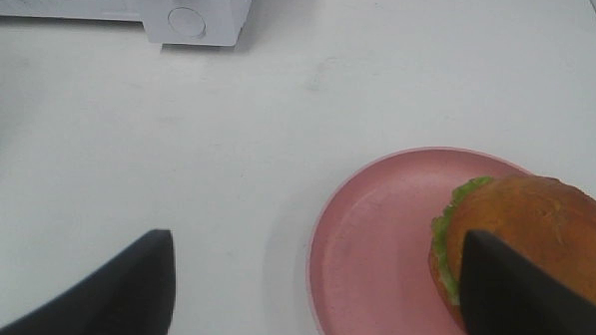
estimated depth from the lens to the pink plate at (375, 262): 14 in
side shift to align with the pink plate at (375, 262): 2 in right
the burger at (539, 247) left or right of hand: right
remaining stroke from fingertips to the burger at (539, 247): 5 in
